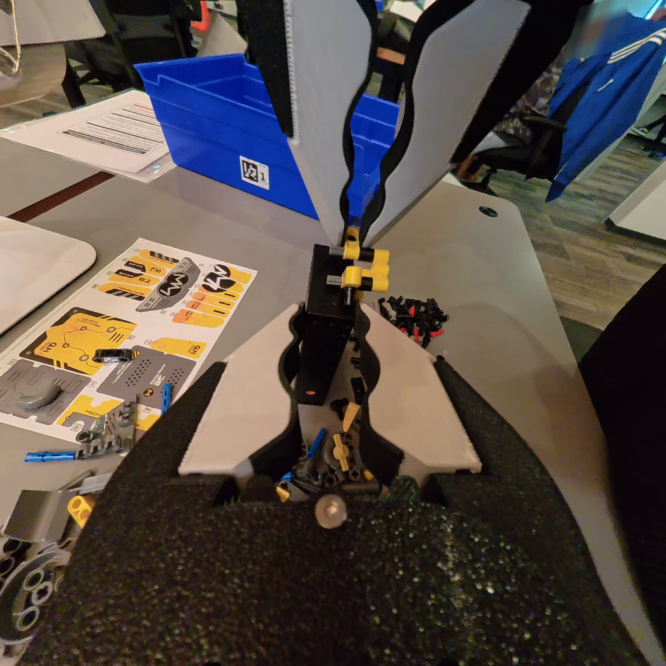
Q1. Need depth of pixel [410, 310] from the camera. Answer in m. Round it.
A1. 0.30

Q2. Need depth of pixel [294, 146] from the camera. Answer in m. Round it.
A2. 0.10

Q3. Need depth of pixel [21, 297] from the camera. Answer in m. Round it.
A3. 0.22

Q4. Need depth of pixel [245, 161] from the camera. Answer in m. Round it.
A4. 0.35

